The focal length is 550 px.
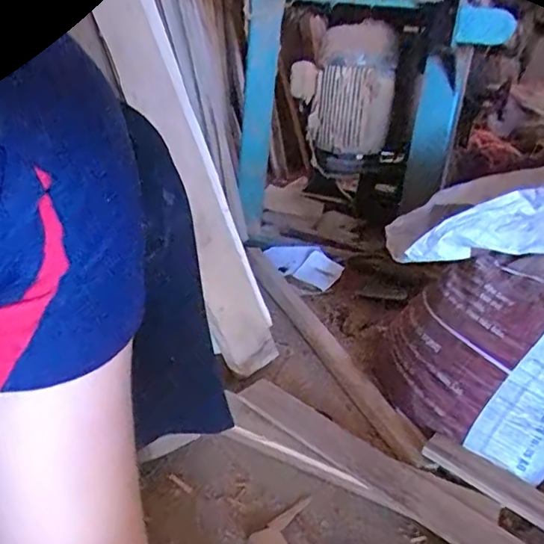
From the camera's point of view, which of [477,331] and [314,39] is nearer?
[477,331]

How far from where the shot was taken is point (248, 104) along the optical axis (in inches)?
55.94

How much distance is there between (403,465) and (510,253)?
32.8 centimetres

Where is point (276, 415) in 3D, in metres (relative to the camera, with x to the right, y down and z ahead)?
(0.007, 0.219, 0.829)

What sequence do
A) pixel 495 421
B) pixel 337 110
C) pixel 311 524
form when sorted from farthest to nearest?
pixel 337 110 → pixel 495 421 → pixel 311 524

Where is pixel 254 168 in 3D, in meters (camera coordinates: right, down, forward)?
(-0.047, -0.276, 1.453)

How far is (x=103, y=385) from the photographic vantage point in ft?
0.805

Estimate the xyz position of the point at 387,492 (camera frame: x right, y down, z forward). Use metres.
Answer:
(0.152, 0.289, 0.717)

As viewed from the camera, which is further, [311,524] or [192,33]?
[192,33]

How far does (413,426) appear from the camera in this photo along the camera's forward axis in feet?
2.754

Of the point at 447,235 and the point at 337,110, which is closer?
the point at 447,235

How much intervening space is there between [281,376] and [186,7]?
1064 mm

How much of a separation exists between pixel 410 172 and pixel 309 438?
907 mm

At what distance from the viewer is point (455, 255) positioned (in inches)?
32.57

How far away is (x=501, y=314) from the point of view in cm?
75.7

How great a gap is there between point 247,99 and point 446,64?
0.516m

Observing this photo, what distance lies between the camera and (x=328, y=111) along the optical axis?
1.397 meters

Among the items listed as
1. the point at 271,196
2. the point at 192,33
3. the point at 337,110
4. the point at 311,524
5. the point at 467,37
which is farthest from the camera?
the point at 271,196

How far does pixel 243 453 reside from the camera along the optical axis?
784 mm

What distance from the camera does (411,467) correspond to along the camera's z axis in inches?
29.57

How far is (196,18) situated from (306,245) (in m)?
0.733

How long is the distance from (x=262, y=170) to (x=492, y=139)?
96.9 cm

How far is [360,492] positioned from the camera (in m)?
0.727
